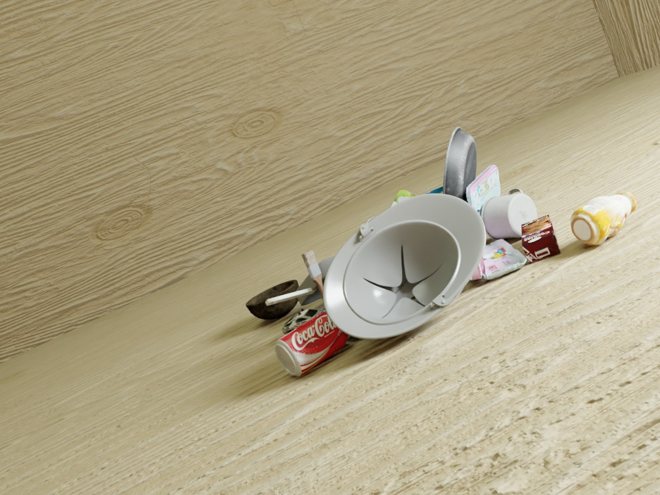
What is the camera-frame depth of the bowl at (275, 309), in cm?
137.0
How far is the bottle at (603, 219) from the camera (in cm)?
95.4
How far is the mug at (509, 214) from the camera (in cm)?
117.5
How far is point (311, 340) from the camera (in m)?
0.927
